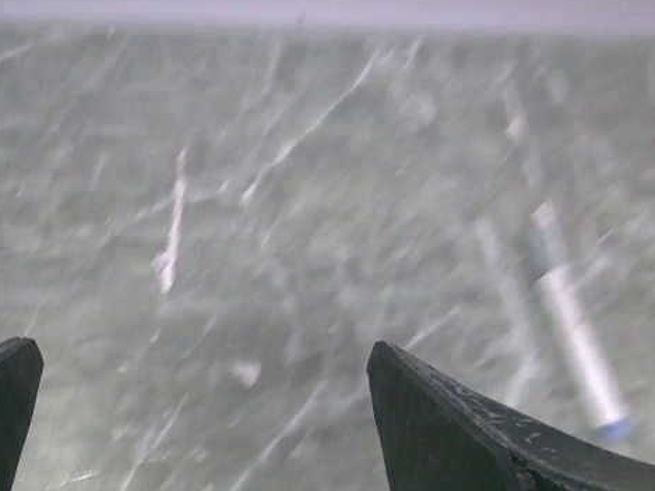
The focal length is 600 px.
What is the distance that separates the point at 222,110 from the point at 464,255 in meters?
0.18

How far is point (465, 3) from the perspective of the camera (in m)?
0.48

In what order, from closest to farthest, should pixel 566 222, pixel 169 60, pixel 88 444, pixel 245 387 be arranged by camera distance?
pixel 88 444, pixel 245 387, pixel 566 222, pixel 169 60

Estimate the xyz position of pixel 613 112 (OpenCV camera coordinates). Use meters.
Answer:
(0.192, -0.090, 0.455)

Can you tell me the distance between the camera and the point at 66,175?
0.36 m

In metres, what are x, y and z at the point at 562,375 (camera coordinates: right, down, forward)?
(0.119, 0.068, 0.330)

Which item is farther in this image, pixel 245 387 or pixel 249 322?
pixel 249 322

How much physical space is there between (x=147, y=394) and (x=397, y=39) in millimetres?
323

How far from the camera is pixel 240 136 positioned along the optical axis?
1.301 feet

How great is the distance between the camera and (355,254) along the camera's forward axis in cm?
35.5

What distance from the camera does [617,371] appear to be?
33.7 centimetres

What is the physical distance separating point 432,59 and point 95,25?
251 mm

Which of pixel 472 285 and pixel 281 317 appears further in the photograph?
pixel 472 285

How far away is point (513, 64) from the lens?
0.47 m

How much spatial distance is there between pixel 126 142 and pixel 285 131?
0.10 m

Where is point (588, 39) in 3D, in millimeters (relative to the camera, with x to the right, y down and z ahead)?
(192, -153, 499)

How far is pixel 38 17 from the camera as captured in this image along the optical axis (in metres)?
0.44

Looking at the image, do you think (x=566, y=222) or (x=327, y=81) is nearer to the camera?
(x=566, y=222)

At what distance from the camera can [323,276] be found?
13.52 inches

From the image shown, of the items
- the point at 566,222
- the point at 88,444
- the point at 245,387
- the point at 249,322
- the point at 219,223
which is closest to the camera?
the point at 88,444

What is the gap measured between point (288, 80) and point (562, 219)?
200mm

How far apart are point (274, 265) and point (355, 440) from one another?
4.18 inches

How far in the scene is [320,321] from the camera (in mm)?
327
